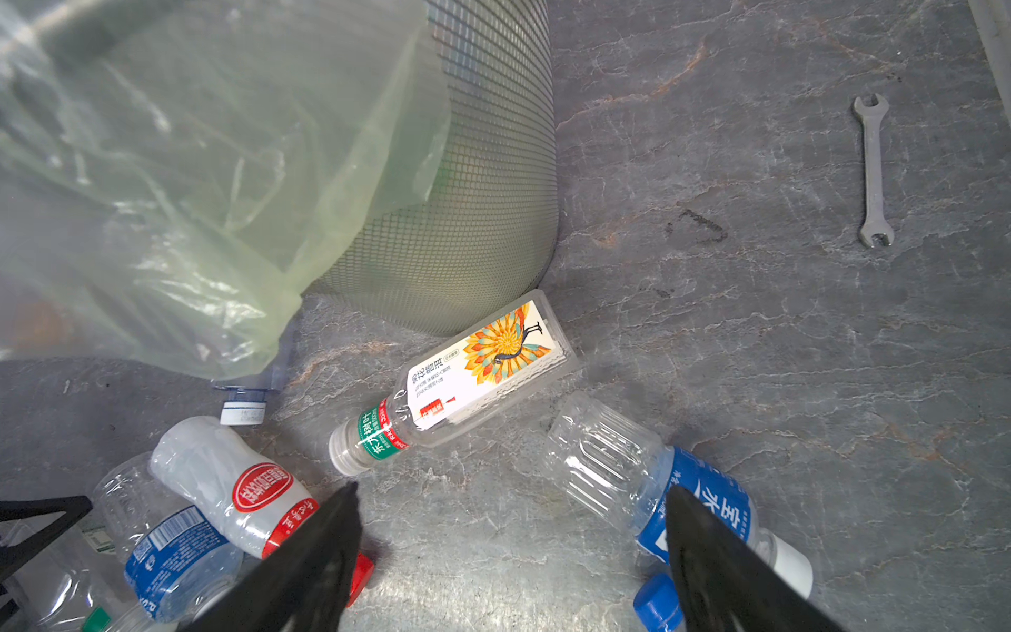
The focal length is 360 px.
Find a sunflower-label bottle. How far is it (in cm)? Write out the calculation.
Position in the image: (458, 385)
Edges: (331, 458), (559, 326)
Apparent size = sqrt((559 - 331)^2 + (458 - 326)^2) = 263 px
Actual size ≈ 20.2 cm
Depth = focal length * actual size / apparent size = 360 * 20.2 / 263 = 27.7 cm
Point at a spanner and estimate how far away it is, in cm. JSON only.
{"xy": [872, 112], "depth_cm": 30.6}
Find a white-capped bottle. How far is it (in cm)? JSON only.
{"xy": [612, 464], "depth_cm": 22.2}
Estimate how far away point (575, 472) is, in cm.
22.6
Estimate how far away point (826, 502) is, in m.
0.242
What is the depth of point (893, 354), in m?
0.258
